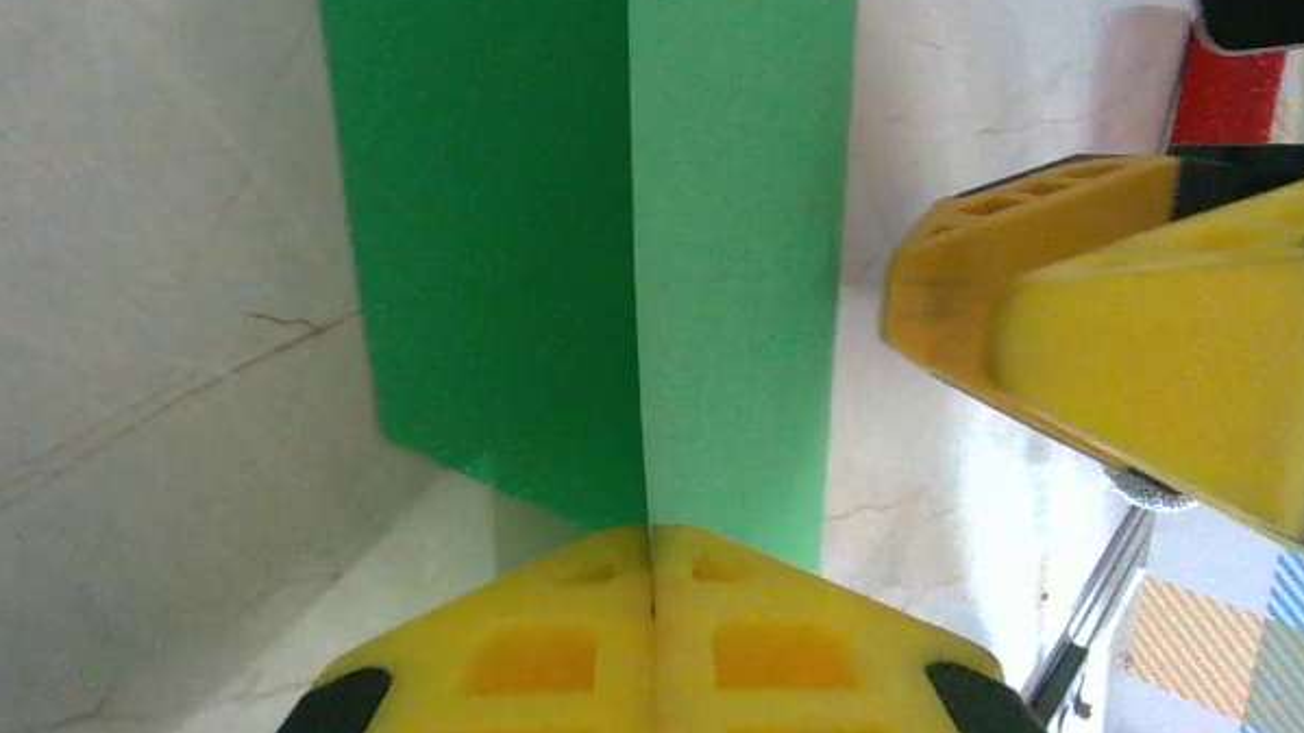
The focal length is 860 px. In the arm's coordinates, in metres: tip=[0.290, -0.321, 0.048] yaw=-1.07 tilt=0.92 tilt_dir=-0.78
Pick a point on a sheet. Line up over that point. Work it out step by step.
Sheet: pixel (614, 118)
Going straight down, the gripper lands at: (479, 494)
Error right in the image ≈ -0.010 m, after correcting for the viewing angle (in raw pixels, the point is right of the landing spot)
Error up in the image ≈ 0.050 m
Image right, in the arm's axes = (cos(yaw), sin(yaw)) = (cos(-1.07), sin(-1.07)) = (0.480, -0.877)
Image up, in the arm's axes = (-sin(yaw), cos(yaw)) = (0.877, 0.480)
Move = error right × image right + error up × image up = -0.010 × (0.480, -0.877) + 0.050 × (0.877, 0.480) = (0.039, 0.033) m
Target = tip + move = (0.290, -0.321) + (0.039, 0.033) = (0.329, -0.288) m
Length of the move = √(0.039² + 0.033²) = 0.051 m
Already lined up (within 0.02 m)? 0.051 ≥ 0.02, so no
